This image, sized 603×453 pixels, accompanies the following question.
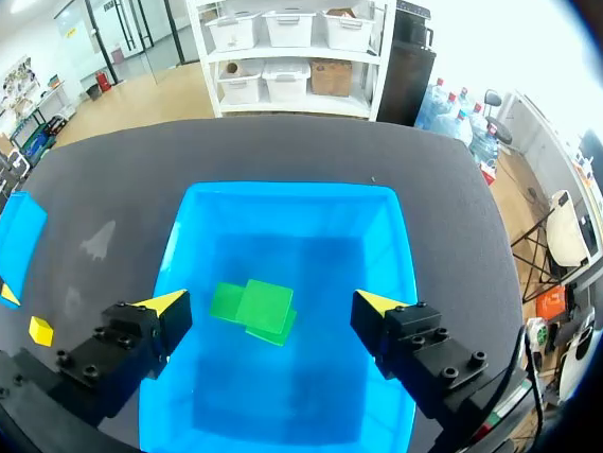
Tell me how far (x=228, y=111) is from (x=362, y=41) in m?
1.007

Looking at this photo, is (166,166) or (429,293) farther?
(166,166)

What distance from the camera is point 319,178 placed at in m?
0.265

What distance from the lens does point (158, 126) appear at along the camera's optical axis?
1.087 ft

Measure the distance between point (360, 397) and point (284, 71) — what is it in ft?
4.859

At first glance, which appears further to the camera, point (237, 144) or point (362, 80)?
point (362, 80)

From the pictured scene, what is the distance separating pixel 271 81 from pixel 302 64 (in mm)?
265

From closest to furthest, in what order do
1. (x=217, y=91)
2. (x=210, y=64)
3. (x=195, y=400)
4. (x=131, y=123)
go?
(x=195, y=400) → (x=210, y=64) → (x=217, y=91) → (x=131, y=123)

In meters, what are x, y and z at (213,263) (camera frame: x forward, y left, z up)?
(0.199, 0.083, -0.036)

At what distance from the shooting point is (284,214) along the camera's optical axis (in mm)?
186

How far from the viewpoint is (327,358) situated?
0.167 metres

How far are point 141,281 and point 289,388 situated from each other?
0.609 feet

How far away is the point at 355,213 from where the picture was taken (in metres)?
0.185

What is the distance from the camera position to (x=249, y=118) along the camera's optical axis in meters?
0.329

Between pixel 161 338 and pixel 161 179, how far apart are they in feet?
0.853

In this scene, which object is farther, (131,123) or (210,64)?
(131,123)

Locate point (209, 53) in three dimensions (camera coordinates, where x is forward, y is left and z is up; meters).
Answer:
(0.996, 0.547, 1.075)

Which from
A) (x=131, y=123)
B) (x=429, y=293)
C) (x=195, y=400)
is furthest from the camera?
(x=131, y=123)

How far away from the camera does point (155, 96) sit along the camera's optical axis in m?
1.793

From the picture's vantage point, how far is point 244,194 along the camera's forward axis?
0.165 m

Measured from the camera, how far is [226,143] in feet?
0.978

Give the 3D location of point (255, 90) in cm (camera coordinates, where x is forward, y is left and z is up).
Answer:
(122.2, 27.5, 86.6)

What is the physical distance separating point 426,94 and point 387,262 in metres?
1.562
